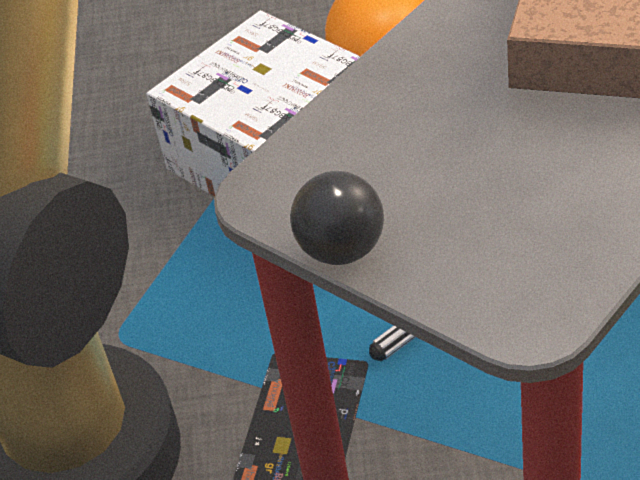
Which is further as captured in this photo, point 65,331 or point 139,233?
point 139,233

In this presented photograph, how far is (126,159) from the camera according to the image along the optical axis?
874mm

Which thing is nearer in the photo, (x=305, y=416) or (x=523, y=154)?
(x=523, y=154)

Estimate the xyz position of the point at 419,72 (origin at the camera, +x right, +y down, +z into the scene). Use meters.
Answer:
(0.038, -0.064, 0.517)

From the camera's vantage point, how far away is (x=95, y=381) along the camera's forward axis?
2.109ft

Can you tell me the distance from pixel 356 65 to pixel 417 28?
0.032m

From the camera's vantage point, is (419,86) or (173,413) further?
(173,413)

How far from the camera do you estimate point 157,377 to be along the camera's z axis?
0.699 metres

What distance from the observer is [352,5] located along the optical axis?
853mm

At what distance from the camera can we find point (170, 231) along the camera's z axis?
0.822 metres

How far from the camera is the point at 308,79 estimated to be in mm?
807

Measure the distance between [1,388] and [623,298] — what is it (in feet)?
1.018

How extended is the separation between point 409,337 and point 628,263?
0.302 metres

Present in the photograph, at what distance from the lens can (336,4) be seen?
866 millimetres

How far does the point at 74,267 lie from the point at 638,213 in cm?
24.6

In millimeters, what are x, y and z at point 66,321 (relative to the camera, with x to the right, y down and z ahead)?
(-109, 35, 584)

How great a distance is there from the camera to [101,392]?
2.133 feet
